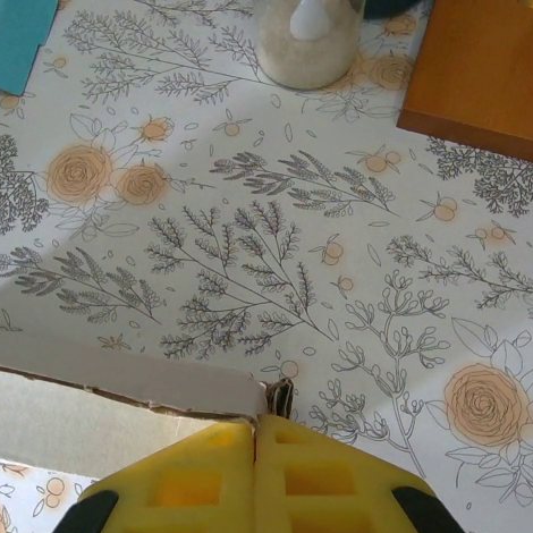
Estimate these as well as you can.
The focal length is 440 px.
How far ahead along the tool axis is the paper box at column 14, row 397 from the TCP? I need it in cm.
0.7 centimeters.
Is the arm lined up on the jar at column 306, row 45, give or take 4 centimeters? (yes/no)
No.
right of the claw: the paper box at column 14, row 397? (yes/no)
No.
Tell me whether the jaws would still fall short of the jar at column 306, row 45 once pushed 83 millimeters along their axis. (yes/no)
Yes.
